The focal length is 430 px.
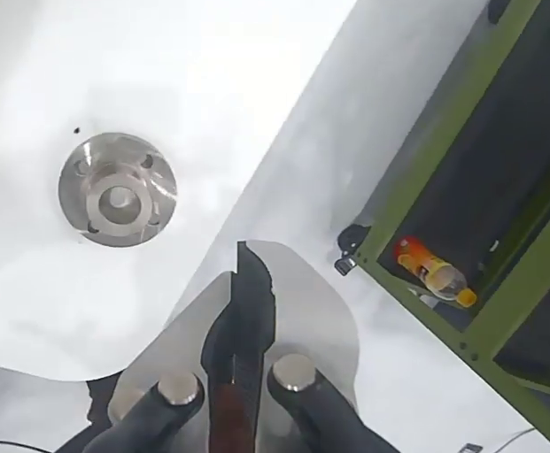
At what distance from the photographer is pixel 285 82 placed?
219 millimetres

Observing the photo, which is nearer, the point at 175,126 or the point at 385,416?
the point at 175,126

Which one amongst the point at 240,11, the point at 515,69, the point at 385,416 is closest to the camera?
the point at 240,11

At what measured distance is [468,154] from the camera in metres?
0.884

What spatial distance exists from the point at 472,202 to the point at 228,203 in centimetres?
83.3

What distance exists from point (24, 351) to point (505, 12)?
0.928m

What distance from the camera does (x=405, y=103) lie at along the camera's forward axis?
948 mm

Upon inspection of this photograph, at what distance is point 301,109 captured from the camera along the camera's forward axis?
0.871 m

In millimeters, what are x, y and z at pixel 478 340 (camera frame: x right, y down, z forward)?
(303, 171, 638)

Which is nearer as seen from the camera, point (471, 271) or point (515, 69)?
point (515, 69)

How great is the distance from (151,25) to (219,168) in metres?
0.072

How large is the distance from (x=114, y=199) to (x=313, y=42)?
0.124 m

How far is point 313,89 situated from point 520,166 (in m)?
0.480

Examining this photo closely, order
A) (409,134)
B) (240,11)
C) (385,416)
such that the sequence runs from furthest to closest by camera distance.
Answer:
(385,416), (409,134), (240,11)

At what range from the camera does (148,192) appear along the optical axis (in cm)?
21.3

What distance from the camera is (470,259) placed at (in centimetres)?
100.3

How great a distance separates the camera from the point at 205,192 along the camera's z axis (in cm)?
22.7

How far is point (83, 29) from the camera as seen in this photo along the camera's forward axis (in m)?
0.182

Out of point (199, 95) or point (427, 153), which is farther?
point (427, 153)

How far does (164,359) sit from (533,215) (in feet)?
3.495

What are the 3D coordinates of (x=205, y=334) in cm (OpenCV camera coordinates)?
(-1.7, 2.6, 10.0)

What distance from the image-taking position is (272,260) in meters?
0.111

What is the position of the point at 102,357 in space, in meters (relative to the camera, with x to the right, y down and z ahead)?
(-0.106, 0.079, 0.243)
